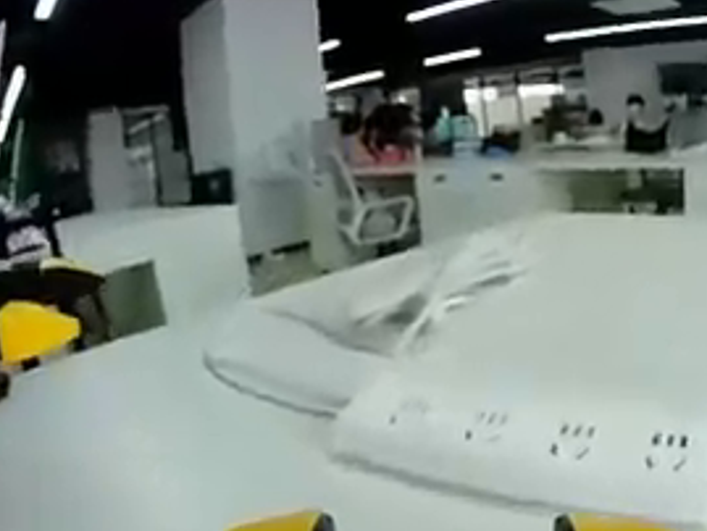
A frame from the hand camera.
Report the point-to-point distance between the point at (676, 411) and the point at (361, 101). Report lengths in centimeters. 549.0
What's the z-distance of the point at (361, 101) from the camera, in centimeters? 543.9
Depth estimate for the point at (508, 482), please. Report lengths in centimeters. 23.8
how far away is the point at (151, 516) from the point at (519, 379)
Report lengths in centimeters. 25.2
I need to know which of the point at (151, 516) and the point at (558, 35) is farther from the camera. point at (558, 35)
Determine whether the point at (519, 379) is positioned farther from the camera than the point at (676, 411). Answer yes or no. Yes
